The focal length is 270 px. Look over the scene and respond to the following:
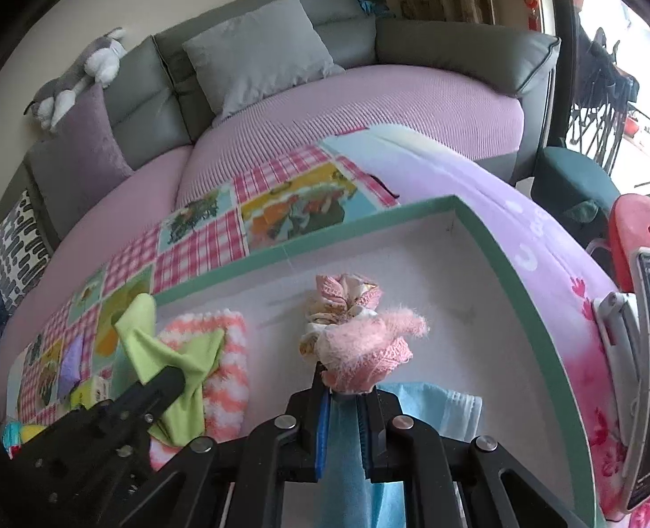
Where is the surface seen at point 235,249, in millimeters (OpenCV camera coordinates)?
(-85, -15, 253)

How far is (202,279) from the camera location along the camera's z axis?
0.652 ft

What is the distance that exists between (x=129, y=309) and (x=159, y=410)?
6.5 centimetres

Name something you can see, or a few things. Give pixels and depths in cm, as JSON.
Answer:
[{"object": "tray", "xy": [491, 251], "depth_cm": 14.0}]

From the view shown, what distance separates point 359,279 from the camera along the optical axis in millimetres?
149

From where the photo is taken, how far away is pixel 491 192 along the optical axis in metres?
0.21

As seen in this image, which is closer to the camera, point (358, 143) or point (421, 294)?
point (421, 294)

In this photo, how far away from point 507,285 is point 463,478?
10.9cm

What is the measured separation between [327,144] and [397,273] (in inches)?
9.62

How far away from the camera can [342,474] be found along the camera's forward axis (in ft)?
0.29

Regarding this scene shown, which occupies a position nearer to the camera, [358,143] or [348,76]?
[358,143]

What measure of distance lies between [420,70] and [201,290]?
2.348 feet

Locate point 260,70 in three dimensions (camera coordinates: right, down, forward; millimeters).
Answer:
(-184, -550, 611)

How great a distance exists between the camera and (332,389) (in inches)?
3.64

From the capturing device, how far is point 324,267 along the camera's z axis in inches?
7.62

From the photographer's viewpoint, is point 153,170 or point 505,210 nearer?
point 505,210

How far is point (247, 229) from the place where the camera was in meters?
0.27

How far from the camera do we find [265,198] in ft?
0.96
